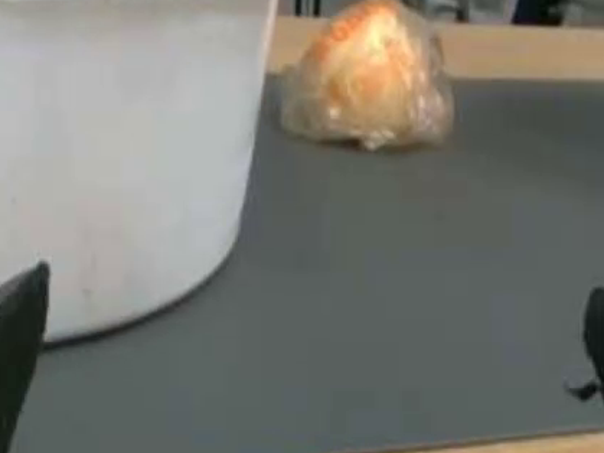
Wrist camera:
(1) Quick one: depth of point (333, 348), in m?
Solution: Somewhere near 0.26 m.
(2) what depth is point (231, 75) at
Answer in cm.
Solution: That's 25 cm.
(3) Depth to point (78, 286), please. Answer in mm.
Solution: Around 233 mm.
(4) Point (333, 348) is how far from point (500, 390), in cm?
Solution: Roughly 6 cm.
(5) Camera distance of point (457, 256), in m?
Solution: 0.33 m, roughly.
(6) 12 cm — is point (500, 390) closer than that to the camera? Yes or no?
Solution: No
